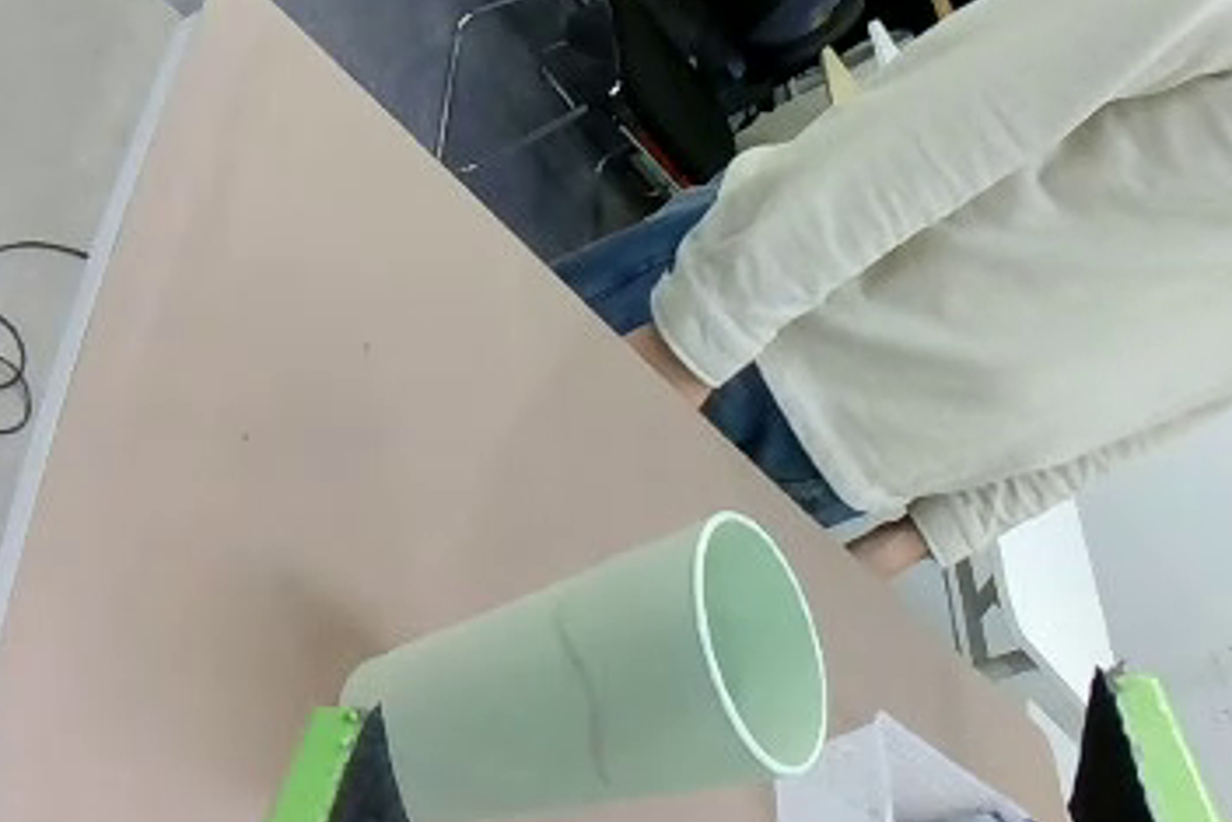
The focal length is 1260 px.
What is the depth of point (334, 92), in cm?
58.3
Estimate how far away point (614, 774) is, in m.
0.39
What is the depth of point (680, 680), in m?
0.37
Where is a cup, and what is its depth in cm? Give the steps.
Location: (572, 694)
Edges: (549, 586), (637, 795)
Span in the image = sqrt((637 - 549)^2 + (795 - 586)^2) = 227 px
Actual span ≈ 7.5 cm
Distance from the camera = focal length * actual span / span in the image = 1260 * 7.5 / 227 = 41.6 cm
